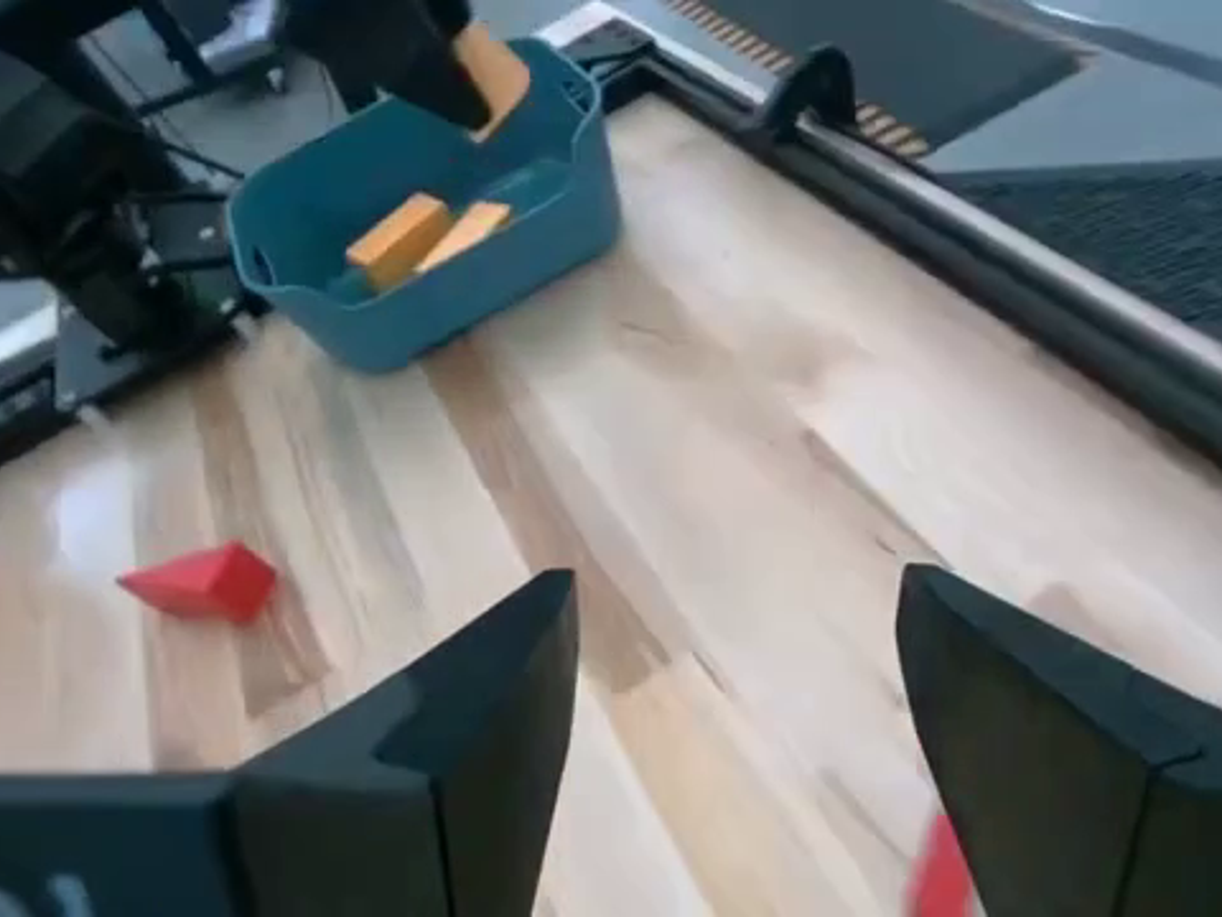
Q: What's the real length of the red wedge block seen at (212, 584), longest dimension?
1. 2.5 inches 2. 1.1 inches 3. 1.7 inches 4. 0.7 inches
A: 1. 2.5 inches
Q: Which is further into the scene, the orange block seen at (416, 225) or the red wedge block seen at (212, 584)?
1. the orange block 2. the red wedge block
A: 1. the orange block
